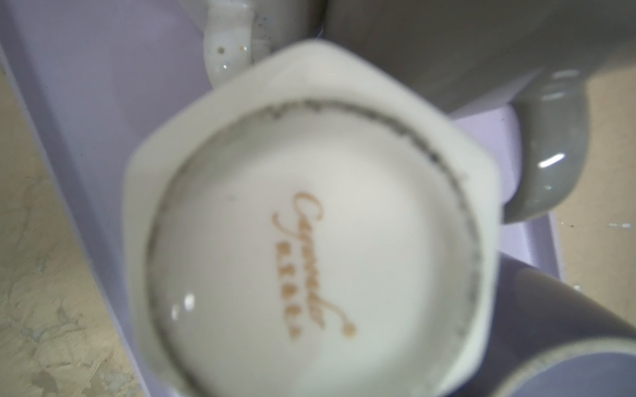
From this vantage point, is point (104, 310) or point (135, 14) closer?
point (135, 14)

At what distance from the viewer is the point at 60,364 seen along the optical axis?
14.9 cm

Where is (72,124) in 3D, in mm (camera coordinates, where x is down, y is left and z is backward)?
(-42, 149, -125)

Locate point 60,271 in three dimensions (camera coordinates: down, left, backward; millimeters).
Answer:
(46, 172, -140)

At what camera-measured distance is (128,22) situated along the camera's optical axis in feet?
0.396

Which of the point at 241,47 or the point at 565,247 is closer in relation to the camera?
the point at 241,47

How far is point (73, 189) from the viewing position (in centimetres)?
12.6

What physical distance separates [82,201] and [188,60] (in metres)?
0.103

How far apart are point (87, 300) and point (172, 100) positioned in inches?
5.47

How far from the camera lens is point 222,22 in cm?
7.4

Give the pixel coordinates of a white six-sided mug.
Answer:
[310, 240]

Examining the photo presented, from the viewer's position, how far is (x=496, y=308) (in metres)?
0.078

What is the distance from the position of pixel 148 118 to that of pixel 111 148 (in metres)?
0.029

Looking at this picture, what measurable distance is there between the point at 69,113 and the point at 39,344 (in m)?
0.151

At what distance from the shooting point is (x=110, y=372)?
0.151 m

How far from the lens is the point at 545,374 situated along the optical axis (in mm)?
65

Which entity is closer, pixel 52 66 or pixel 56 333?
pixel 52 66

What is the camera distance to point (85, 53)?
4.76 inches
